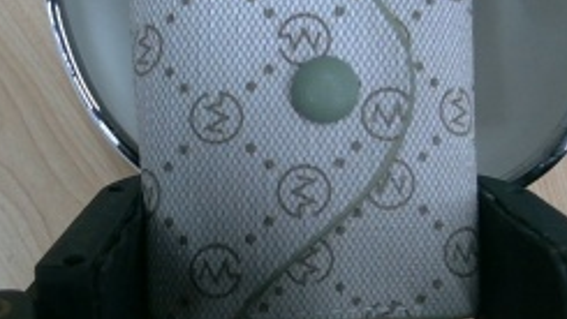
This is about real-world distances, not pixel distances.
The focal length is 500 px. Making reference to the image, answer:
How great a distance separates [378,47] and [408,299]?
41 mm

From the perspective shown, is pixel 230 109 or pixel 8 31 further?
pixel 8 31

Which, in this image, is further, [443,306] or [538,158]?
[538,158]

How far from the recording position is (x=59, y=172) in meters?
0.183

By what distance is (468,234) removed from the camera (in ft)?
0.274

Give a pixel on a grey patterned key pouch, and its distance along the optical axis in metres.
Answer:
(304,116), 0.079 metres

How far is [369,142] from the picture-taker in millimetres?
80

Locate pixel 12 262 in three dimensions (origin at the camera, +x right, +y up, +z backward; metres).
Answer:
(-0.102, -0.039, -0.184)

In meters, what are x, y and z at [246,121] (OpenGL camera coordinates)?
(-0.006, 0.006, -0.079)

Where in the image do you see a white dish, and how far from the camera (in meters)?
[72, 72], 0.115 meters

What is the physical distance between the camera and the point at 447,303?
8.3 cm

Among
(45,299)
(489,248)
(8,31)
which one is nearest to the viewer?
(45,299)

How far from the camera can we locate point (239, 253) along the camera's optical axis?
8.0 cm

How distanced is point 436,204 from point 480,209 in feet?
0.034

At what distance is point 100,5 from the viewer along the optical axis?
4.75 inches

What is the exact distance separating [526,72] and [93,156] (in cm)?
14.5

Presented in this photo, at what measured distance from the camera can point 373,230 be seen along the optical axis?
0.081 m

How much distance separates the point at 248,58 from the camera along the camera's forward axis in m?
0.078

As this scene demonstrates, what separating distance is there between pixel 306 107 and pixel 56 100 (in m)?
0.133
